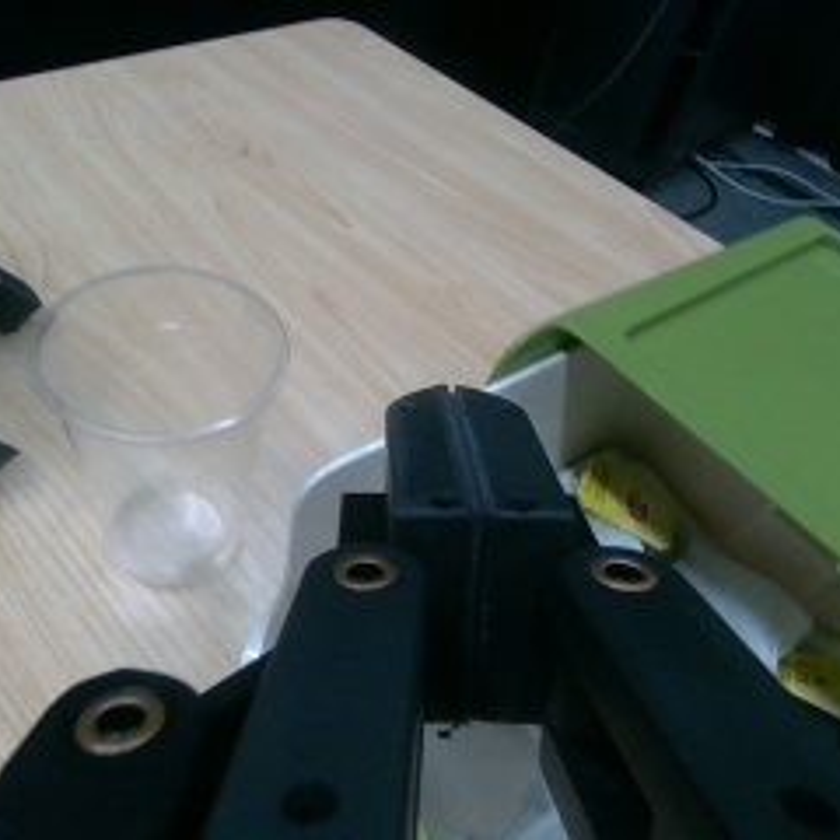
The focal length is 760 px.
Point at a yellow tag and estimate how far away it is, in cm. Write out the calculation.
Pixel: (624, 495)
Endpoints: (582, 469), (673, 522)
Span in pixels = sqrt((673 - 582)^2 + (522 - 469)^2) = 105 px
Real span: about 3.1 cm
Distance from the camera = focal length * real span / span in pixels = 760 * 3.1 / 105 = 22.4 cm
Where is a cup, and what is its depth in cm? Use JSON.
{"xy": [159, 355], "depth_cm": 25.2}
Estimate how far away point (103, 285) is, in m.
0.225
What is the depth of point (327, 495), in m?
0.172
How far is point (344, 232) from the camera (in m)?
0.423
